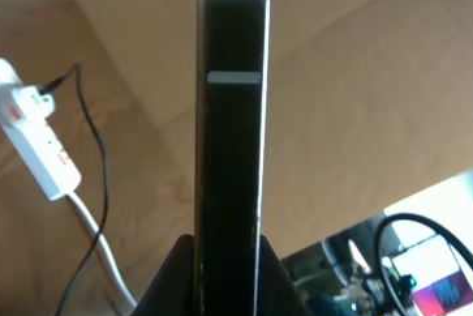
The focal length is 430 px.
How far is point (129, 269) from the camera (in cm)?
64.5
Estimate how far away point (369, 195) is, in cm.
94.2
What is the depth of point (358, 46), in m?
0.887
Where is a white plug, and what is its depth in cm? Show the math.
Position in the image: (20, 107)
Edge pixels: (8, 137), (53, 107)
Size in pixels = sqrt((53 - 8)**2 + (137 - 107)**2) = 54 px
Actual size ~ 7.0 cm
Depth = focal length * actual size / size in pixels = 430 * 7.0 / 54 = 55.7 cm
